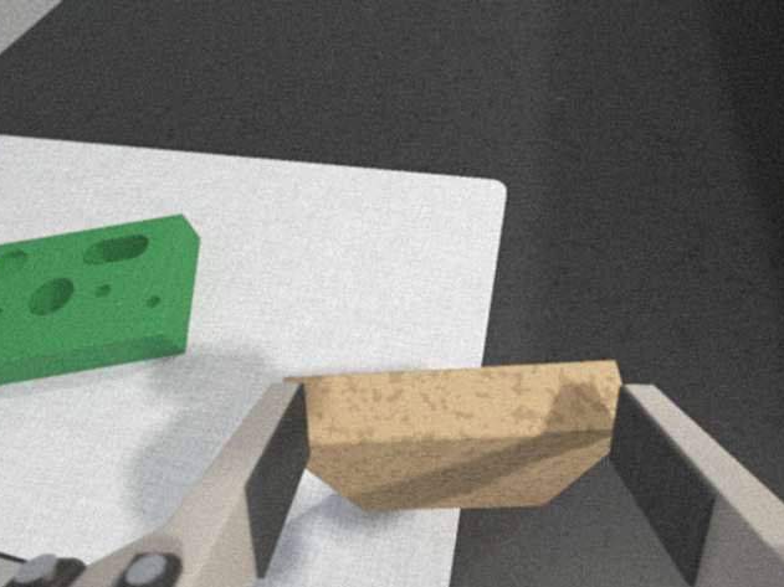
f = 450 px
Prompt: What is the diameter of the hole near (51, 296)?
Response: 0.033 metres

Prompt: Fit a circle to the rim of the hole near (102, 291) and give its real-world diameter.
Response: 0.012 metres

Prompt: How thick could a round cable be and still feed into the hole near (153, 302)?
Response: 0.010 metres

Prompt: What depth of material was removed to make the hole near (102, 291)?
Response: 0.007 metres

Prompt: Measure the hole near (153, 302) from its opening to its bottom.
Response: 0.007 metres

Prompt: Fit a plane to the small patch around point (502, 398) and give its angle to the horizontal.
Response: 0°

